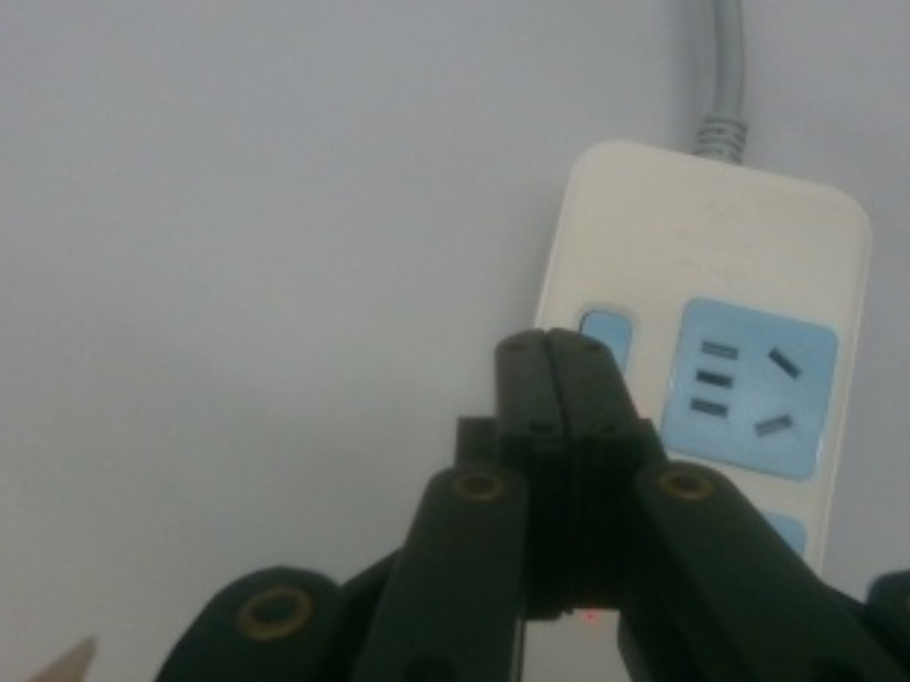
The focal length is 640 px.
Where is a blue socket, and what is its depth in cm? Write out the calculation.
Position in the image: (747, 387)
Endpoints: (674, 371), (828, 407)
Size in the image = √((828 − 674)² + (407 − 371)²) = 158 px
Real size ≈ 3.4 cm
Distance = focal length × real size ÷ size in the image = 640 × 3.4 ÷ 158 = 13.8 cm
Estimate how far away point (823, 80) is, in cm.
18.0
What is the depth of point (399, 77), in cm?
18.1
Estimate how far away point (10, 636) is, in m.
0.160
